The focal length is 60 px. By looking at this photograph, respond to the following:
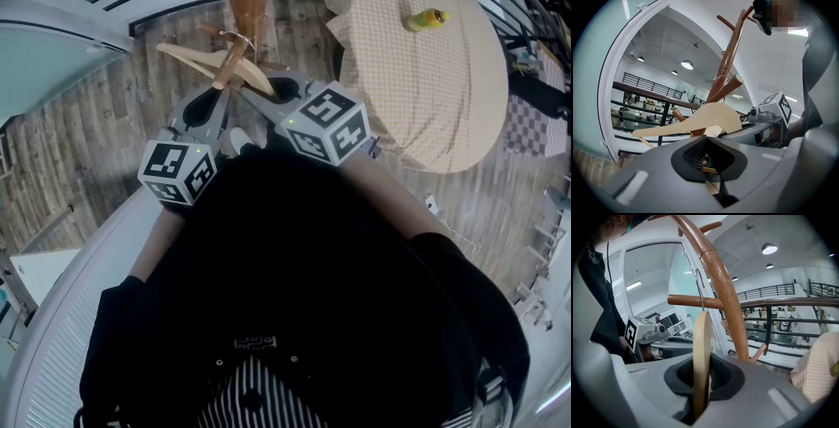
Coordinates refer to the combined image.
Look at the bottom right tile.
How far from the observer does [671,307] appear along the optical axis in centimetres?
354.9

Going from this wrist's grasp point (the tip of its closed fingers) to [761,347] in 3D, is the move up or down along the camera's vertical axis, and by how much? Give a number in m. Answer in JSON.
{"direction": "down", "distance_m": 0.037}

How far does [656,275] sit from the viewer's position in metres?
2.29

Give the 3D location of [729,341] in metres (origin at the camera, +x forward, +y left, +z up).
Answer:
(1.406, -0.538, -0.484)

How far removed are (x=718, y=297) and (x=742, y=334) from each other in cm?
8.0

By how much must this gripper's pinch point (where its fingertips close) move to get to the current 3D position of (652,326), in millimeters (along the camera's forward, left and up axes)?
(33, 138, 38)

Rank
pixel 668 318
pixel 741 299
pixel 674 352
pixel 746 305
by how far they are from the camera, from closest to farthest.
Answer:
pixel 674 352, pixel 746 305, pixel 668 318, pixel 741 299

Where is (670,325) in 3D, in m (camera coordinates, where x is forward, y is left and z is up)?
(2.682, 1.666, -0.232)

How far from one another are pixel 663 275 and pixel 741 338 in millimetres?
4282

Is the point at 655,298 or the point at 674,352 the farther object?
the point at 655,298

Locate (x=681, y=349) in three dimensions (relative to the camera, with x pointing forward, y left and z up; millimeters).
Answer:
(109, 47, -54)

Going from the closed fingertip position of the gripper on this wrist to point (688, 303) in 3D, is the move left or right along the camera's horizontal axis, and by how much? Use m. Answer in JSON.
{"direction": "left", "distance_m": 0.021}

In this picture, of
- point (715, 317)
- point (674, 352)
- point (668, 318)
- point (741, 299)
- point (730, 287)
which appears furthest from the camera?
point (741, 299)

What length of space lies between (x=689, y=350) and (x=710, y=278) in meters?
0.13

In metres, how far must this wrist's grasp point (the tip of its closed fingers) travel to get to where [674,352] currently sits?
0.06

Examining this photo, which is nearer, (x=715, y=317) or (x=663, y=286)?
(x=715, y=317)

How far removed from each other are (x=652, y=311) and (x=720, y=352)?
4.05 metres

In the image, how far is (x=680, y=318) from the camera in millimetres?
3101

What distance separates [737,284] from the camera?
217.56 inches

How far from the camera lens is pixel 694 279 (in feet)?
2.85

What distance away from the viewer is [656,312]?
3.11 meters

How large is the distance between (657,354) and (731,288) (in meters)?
0.19

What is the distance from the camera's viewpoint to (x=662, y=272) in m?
2.32

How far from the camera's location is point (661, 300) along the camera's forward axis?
10.415 ft

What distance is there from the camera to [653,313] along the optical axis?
302.4 centimetres

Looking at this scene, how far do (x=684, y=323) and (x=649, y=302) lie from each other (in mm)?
2497

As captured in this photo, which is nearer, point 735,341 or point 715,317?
point 735,341
